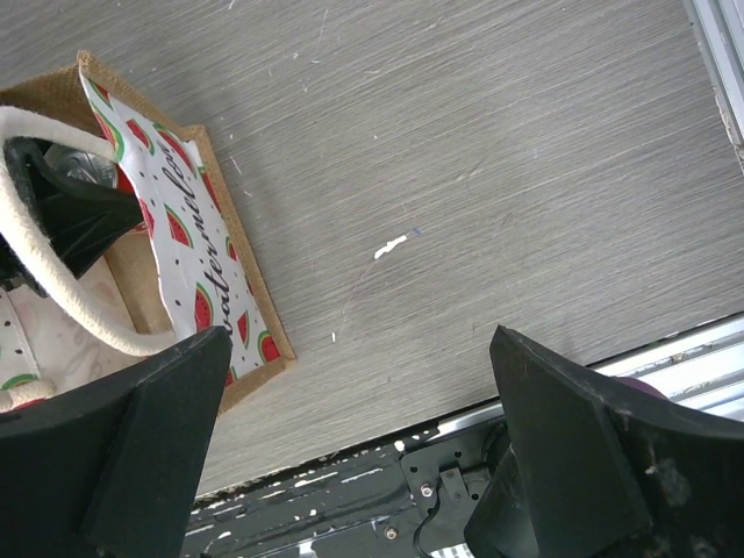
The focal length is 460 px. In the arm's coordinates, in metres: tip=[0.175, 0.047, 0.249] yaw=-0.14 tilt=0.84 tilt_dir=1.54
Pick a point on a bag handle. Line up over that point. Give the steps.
Bag handle: at (27, 241)
Going straight down, the gripper lands at: (398, 293)
Error right in the picture ≈ -0.148 m
Error up in the picture ≈ 0.036 m
Picture right, in the arm's axes = (cos(yaw), sin(yaw)) = (cos(-0.14), sin(-0.14)) = (0.990, -0.140)
Picture up, in the arm's axes = (-sin(yaw), cos(yaw)) = (0.140, 0.990)
Move = error right × picture right + error up × picture up = -0.148 × (0.990, -0.140) + 0.036 × (0.140, 0.990) = (-0.141, 0.056) m
New position = tip + move = (0.175, 0.047) + (-0.141, 0.056) = (0.034, 0.103) m
Distance to move = √((-0.141)² + 0.056²) = 0.152 m
Lined up before moving (within 0.02 m)? 0.152 ≥ 0.02, so no
